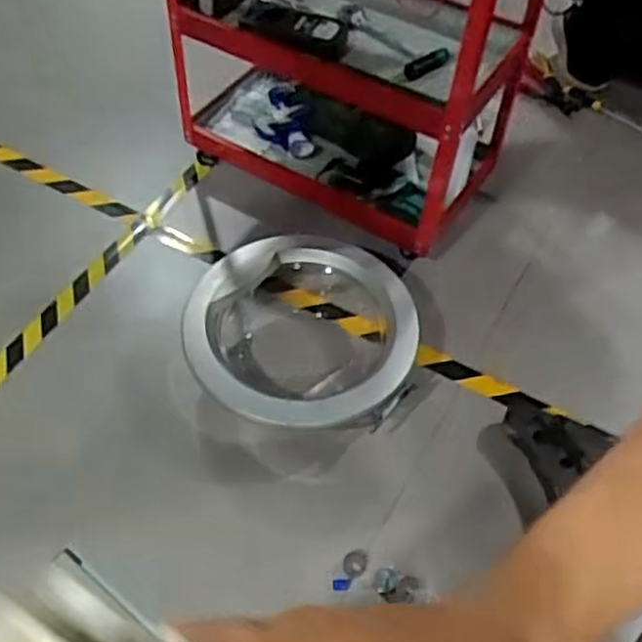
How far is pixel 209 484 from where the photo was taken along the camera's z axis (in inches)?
53.86

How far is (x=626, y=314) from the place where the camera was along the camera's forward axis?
161.5 centimetres

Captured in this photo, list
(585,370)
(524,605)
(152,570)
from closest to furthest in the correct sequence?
(524,605)
(152,570)
(585,370)

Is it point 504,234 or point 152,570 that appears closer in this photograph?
point 152,570

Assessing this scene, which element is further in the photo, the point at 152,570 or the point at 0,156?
the point at 0,156

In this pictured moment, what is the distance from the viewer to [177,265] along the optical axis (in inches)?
66.82

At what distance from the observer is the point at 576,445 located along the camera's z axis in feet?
4.43

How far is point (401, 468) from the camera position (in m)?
1.43

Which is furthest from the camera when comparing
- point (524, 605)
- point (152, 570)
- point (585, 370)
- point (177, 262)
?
point (177, 262)

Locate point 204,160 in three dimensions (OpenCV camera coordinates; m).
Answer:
(-0.277, -0.382, 1.833)

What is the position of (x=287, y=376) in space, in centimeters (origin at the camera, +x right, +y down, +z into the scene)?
(-6.5, 10.8, 149.0)

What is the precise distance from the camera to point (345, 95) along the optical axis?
1485mm

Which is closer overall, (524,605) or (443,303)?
(524,605)

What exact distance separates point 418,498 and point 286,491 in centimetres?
24.4

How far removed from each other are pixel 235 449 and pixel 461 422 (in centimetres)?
42.8

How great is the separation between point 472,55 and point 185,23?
585 mm

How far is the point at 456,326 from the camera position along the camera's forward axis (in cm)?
156.8

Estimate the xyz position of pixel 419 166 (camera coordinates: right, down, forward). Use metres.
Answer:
(0.219, -0.342, 1.717)

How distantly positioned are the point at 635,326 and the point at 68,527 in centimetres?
117.0

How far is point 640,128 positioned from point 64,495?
162.6cm

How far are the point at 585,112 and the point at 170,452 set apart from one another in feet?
4.37

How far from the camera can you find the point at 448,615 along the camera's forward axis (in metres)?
0.26

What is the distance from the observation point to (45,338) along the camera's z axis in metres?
1.54
